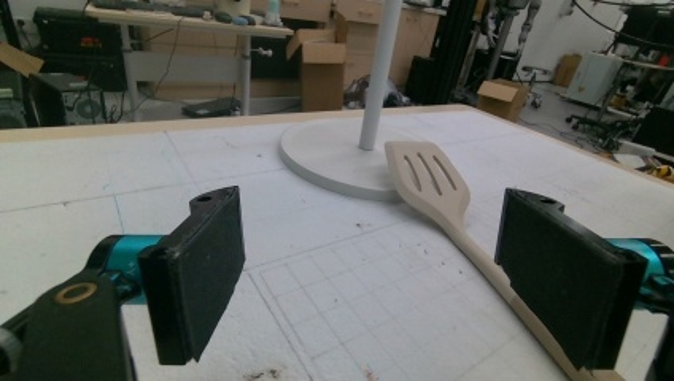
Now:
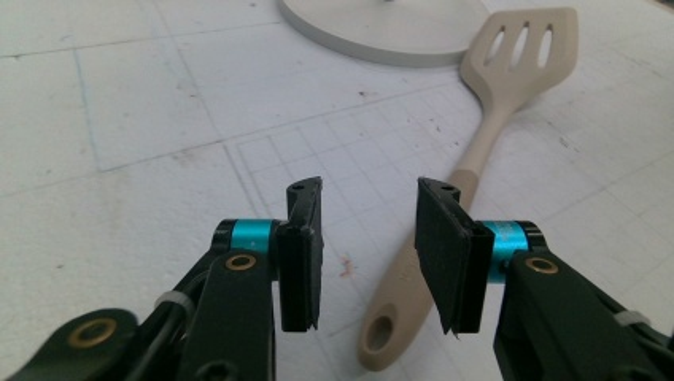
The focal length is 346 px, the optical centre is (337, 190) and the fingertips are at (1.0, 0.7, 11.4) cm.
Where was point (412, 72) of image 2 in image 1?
[395, 205]
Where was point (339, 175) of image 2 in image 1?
[350, 295]
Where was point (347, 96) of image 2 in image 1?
[346, 227]
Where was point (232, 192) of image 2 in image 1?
[261, 315]
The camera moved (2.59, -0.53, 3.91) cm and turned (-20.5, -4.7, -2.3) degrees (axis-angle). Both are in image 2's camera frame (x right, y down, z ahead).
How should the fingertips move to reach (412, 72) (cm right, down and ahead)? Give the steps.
Same point in image 1: (395, 205)
Lens distortion: small
Without the rotation = (395, 205) rotated by (20.5, 4.7, 2.3) degrees = (431, 80)
Shift in x = 431 - 412 = 19 px
Pixels from centre = 431 - 337 = 94 px
Depth = (focal length × move right - pixels from centre × move ahead) / shift = (346 × 2.59 - 94 × 3.91) / 19 = (896.14 - 367.54) / 19 = 528.6 / 19 = 27.8 cm
Right of the camera = (x - centre x) × depth / focal length = (412 - 337) × 27.8 / 346 = 6.0 cm
Down from the camera = (y - centre y) × depth / focal length = (72 - 190) × 27.8 / 346 = -9.5 cm
From the fingertips = (right, down, depth) - fingertips = (6.0, -9.5, 27.8) - (1.0, 0.7, 11.4) = (5.0, -10.2, 16.4) cm
Between the fingers? no
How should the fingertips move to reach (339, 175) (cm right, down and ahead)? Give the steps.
Same point in image 1: (350, 295)
Lens distortion: small
Without the rotation = (350, 295) rotated by (20.5, 4.7, 2.3) degrees = (376, 169)
Shift in x = 376 - 339 = 37 px
Pixels from centre = 376 - 337 = 39 px
Depth = (focal length × move right - pixels from centre × move ahead) / shift = (346 × 2.59 - 39 × 3.91) / 37 = (896.14 - 152.49) / 37 = 743.65 / 37 = 20.1 cm
Right of the camera = (x - centre x) × depth / focal length = (339 - 337) × 20.1 / 346 = 0.1 cm
Down from the camera = (y - centre y) × depth / focal length = (175 - 190) × 20.1 / 346 = -0.9 cm
From the fingertips = (right, down, depth) - fingertips = (0.1, -0.9, 20.1) - (1.0, 0.7, 11.4) = (-0.9, -1.6, 8.7) cm
Between the fingers? no
